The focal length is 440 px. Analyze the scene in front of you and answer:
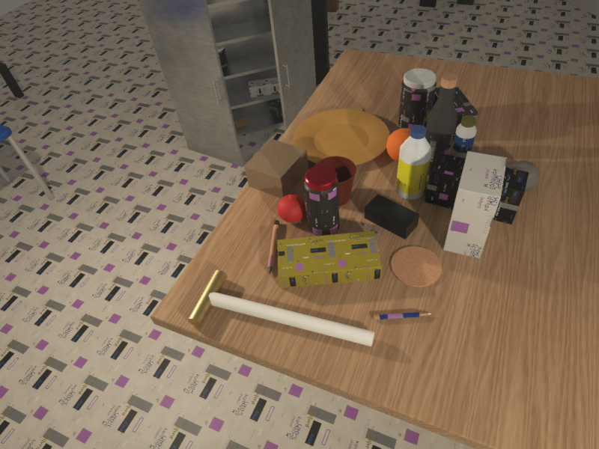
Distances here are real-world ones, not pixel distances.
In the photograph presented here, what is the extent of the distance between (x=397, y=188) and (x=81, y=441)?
4.663 feet

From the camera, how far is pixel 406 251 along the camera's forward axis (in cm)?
86.8

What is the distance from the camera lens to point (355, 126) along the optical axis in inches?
45.72

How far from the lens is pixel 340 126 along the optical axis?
46.03 inches

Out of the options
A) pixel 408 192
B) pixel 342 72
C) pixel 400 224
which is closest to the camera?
pixel 400 224

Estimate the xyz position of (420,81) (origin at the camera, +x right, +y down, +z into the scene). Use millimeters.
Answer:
(283, -334, 1034)

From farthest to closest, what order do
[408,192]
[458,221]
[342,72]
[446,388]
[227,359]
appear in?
[227,359] → [342,72] → [408,192] → [458,221] → [446,388]

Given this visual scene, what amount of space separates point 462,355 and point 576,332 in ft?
0.639

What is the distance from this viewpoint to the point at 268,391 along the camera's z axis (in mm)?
1624

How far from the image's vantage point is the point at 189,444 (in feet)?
4.985

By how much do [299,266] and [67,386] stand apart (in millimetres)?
1369

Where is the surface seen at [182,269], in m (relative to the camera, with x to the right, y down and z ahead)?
(-0.543, 0.206, 2.048)

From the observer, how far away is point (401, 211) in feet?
2.948

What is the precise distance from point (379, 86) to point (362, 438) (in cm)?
114.0

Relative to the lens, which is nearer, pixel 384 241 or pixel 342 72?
pixel 384 241

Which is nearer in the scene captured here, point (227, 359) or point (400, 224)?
point (400, 224)

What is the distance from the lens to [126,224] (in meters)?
2.282

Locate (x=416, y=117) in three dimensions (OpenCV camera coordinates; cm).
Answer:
(28.9, -26.3, 109.2)

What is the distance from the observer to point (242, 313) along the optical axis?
79.8cm

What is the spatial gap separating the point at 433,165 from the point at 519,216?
20.6cm

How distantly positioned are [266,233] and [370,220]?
222mm

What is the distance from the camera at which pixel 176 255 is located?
82.97 inches

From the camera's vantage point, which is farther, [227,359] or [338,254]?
[227,359]
